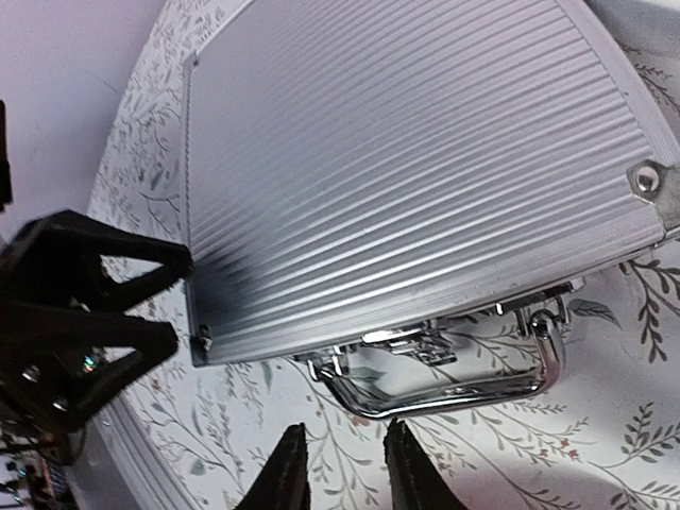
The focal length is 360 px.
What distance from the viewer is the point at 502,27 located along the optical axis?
0.298 ft

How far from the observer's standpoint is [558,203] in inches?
3.12

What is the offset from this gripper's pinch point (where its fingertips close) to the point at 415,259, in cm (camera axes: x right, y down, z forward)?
(2.0, -5.0, 0.8)

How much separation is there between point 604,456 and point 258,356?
148 mm

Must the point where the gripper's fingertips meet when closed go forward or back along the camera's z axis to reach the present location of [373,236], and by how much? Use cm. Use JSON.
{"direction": "forward", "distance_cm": 1.8}

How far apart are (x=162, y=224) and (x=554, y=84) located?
13.34 inches

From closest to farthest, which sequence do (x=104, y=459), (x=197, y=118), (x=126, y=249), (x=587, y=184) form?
1. (x=587, y=184)
2. (x=126, y=249)
3. (x=197, y=118)
4. (x=104, y=459)

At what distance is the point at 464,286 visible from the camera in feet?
0.303

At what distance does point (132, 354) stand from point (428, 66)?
15.0 centimetres

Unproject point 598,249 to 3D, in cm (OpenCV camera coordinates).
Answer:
(6.2, -0.1, 7.2)

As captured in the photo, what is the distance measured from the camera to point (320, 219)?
0.124 meters

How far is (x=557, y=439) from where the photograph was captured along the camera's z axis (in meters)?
0.118

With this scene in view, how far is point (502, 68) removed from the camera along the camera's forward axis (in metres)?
0.090

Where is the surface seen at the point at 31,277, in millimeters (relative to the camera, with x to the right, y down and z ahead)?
(-140, 11, 121)

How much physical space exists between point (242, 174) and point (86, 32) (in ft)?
2.034

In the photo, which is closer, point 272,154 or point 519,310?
point 519,310

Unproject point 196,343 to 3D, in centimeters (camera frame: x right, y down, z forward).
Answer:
(-6.9, 4.3, 15.9)

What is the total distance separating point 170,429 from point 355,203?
11.59 inches

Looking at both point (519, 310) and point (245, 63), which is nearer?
point (519, 310)

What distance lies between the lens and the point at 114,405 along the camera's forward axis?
375 mm

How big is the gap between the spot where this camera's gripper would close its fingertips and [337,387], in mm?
65

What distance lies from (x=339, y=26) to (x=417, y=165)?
0.077 metres

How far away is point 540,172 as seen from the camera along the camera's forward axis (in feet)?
0.271

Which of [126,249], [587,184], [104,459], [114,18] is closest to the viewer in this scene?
[587,184]

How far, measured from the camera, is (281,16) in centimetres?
15.6

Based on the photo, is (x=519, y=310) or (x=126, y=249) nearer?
(x=519, y=310)

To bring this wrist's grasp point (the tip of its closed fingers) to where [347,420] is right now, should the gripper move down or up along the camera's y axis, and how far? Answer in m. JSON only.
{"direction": "down", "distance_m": 0.036}
